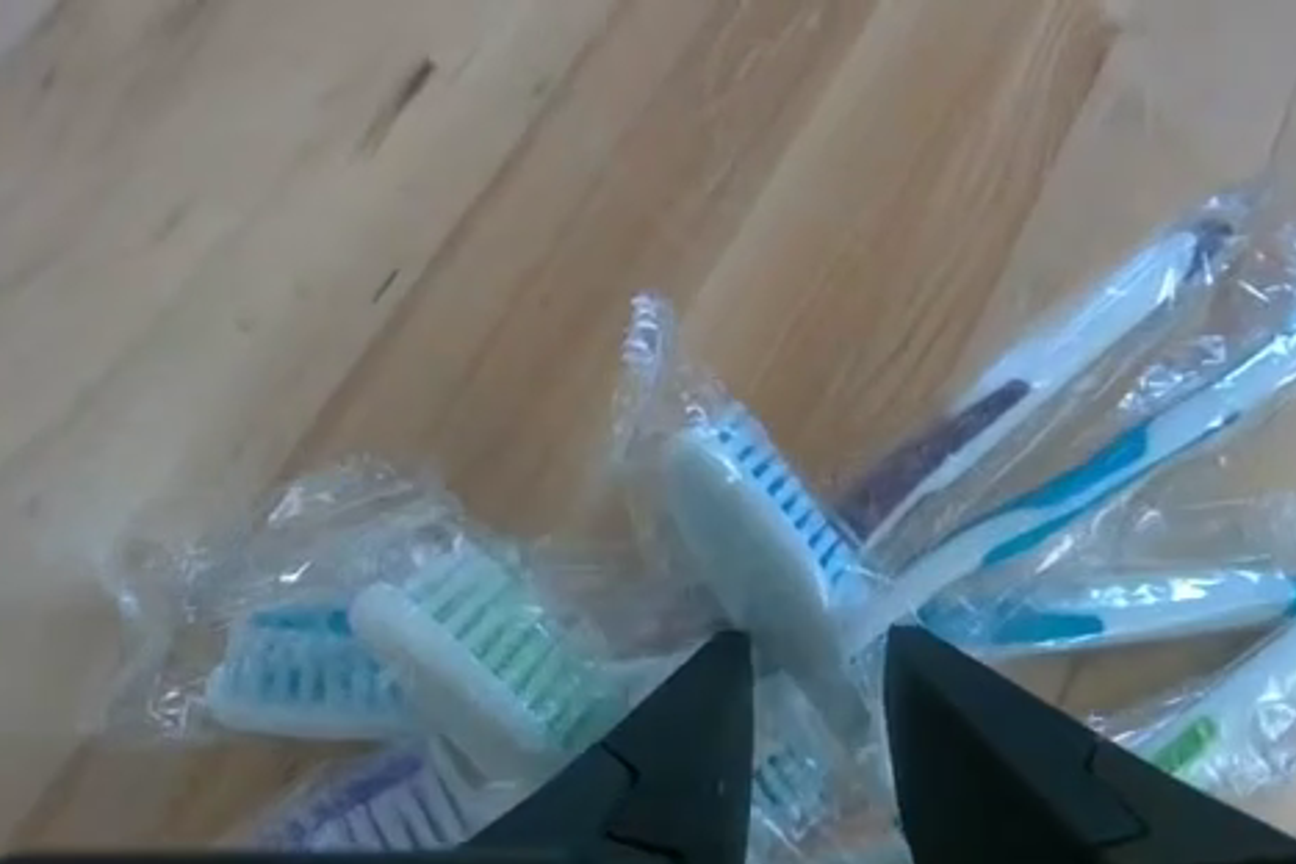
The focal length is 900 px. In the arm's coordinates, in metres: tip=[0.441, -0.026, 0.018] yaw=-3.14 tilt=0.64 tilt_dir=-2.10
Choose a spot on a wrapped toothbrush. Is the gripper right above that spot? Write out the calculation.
Wrapped toothbrush: pixel (746, 544)
Going straight down, the gripper lands at: (815, 663)
Gap right in the image ≈ -0.010 m
Gap up in the image ≈ 0.014 m
Image right, in the arm's axes = (cos(yaw), sin(yaw)) = (cos(-3.14), sin(-3.14)) = (-1.000, -0.002)
Image up, in the arm's axes = (-sin(yaw), cos(yaw)) = (0.002, -1.000)
Move = gap right × image right + gap up × image up = -0.010 × (-1.000, -0.002) + 0.014 × (0.002, -1.000) = (0.010, -0.014) m
Target = tip + move = (0.441, -0.026) + (0.010, -0.014) = (0.451, -0.040) m
Length of the move = √(0.010² + (-0.014)²) = 0.017 m
Lined up (within 0.02 m)? 0.017 < 0.02, so yes
